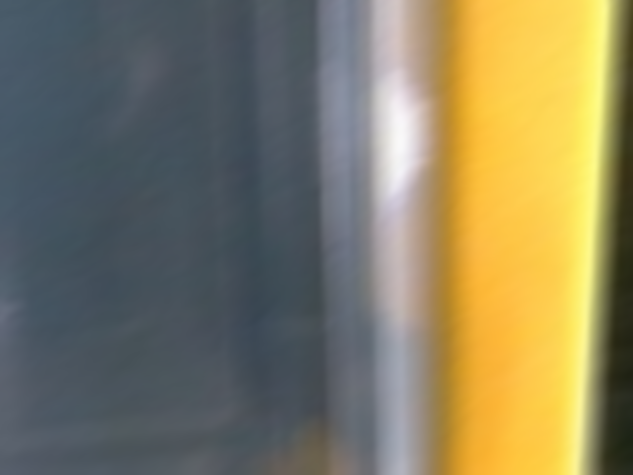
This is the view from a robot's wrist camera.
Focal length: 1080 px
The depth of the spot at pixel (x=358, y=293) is 4 inches.
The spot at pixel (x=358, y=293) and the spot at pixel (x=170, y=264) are 1 inch apart.
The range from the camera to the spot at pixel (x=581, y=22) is 4 inches.
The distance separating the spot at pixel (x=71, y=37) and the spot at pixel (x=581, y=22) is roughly 2 inches.
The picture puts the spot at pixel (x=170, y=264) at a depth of 5 inches.
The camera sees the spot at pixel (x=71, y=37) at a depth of 5 inches.
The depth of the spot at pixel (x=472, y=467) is 5 inches.
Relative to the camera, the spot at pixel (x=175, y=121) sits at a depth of 5 inches.
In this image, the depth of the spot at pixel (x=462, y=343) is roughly 4 inches.
